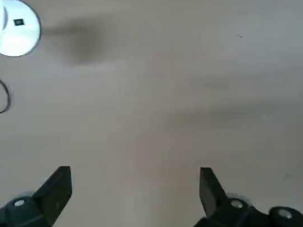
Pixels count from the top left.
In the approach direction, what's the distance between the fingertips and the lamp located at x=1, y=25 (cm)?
That'd be 14.3 centimeters.

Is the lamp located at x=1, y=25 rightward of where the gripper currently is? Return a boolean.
false

